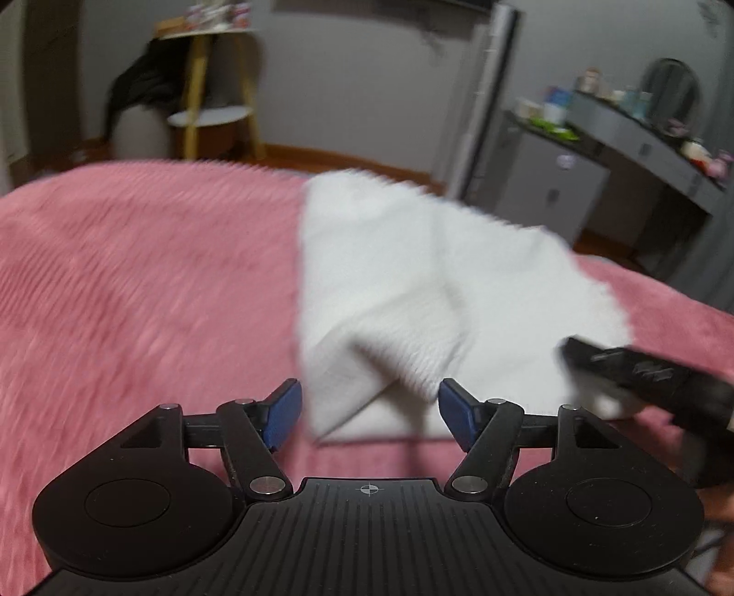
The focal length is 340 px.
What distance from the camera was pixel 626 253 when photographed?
5.461 ft

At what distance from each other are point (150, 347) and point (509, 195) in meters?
1.277

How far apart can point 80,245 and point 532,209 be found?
1365 millimetres

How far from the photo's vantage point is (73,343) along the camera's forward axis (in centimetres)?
18.5

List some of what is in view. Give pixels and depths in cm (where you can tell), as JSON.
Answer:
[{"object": "sweater", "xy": [413, 284]}, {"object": "pink bedspread", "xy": [137, 284], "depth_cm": 23.6}]

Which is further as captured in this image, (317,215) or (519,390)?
(317,215)

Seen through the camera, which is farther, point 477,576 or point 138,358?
point 138,358

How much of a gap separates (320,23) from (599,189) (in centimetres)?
138.7

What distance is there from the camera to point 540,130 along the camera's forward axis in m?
1.039

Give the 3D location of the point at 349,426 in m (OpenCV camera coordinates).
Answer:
(-0.011, 0.062, 0.174)

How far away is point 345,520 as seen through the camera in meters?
0.053

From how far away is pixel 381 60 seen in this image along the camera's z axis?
126.4 cm

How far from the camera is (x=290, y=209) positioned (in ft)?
1.117

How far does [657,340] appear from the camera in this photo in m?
0.291

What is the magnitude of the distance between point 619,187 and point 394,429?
1.926 metres

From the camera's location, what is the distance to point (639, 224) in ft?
4.973

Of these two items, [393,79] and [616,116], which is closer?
[616,116]

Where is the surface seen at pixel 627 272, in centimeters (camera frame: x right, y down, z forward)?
(37.5, -5.2, 39.9)
